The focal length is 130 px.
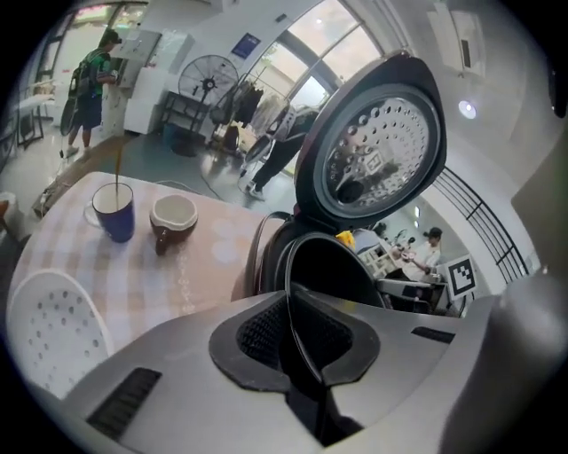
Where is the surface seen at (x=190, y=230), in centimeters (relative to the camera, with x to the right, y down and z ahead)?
(-22.9, 1.2, 27.1)

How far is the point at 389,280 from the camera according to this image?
19.8 cm

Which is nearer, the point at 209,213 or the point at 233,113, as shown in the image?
the point at 209,213

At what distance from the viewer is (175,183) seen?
1.172 m

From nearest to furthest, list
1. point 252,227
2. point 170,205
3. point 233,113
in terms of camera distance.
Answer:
point 170,205 < point 252,227 < point 233,113

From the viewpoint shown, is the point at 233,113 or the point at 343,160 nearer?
the point at 343,160

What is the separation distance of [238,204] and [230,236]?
4.615ft

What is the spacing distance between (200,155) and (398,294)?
2.561 m

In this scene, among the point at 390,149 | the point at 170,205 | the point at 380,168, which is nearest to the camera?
the point at 390,149

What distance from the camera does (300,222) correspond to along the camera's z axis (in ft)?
0.717

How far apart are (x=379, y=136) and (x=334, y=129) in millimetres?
73

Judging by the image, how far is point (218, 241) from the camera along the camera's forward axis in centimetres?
30.9

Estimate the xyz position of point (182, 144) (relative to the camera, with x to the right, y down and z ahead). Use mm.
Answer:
(-1662, -1268, 1584)

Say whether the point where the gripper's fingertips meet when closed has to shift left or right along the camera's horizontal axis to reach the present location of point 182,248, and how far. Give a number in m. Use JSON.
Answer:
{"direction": "left", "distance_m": 0.232}

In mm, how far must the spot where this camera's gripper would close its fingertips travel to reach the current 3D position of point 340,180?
161

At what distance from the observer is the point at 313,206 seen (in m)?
0.200

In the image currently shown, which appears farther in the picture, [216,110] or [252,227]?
[216,110]

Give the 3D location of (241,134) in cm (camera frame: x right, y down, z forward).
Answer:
(-87.2, -170.3, 213.6)

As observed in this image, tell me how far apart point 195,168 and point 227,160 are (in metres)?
0.808

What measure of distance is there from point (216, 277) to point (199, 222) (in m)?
0.153

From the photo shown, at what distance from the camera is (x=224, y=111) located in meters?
1.689

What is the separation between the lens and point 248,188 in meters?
1.975

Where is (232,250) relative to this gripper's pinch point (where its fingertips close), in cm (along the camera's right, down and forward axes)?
(-14.9, 0.8, 20.7)

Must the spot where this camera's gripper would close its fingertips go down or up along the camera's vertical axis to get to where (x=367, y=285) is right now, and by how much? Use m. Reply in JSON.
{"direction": "down", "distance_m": 0.061}

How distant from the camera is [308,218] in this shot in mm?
220

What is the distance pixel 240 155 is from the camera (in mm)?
2408

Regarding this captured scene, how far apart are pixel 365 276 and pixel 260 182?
1928 mm
